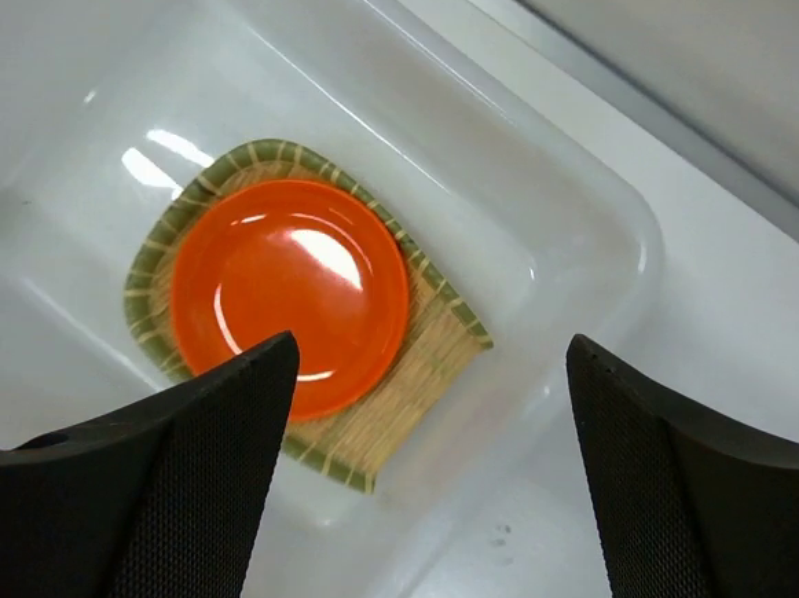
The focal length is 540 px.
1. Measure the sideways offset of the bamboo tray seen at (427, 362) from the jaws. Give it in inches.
0.4in left
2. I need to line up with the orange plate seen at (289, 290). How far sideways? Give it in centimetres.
9.9cm left
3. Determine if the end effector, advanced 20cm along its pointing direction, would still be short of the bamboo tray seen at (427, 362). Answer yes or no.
no
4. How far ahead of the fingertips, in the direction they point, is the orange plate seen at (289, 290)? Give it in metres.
0.131m
